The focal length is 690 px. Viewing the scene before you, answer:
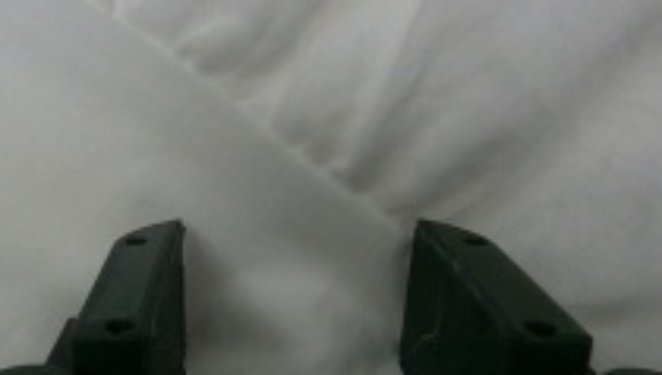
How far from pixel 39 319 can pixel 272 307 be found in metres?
0.04

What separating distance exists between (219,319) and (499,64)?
6.7cm

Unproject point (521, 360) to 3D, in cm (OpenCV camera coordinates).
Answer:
(2.0, 1.9, 7.5)

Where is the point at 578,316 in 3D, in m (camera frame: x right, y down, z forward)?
(0.042, 0.023, 0.123)

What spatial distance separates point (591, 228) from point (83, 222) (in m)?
0.09

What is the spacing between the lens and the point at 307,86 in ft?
0.43

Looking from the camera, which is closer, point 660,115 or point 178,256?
point 178,256

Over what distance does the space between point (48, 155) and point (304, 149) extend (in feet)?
0.17

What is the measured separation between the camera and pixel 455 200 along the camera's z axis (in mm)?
129

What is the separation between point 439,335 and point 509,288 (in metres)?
0.01

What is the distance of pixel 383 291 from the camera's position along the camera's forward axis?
0.12 metres

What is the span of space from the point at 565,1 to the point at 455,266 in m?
0.06

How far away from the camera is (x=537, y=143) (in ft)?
0.42

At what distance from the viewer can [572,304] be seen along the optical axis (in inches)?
4.84

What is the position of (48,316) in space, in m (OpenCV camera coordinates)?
(-0.052, 0.024, 0.118)

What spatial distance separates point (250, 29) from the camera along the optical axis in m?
0.14

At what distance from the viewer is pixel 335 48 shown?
132 mm

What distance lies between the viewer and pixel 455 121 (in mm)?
126

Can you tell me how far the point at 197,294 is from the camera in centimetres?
12.1
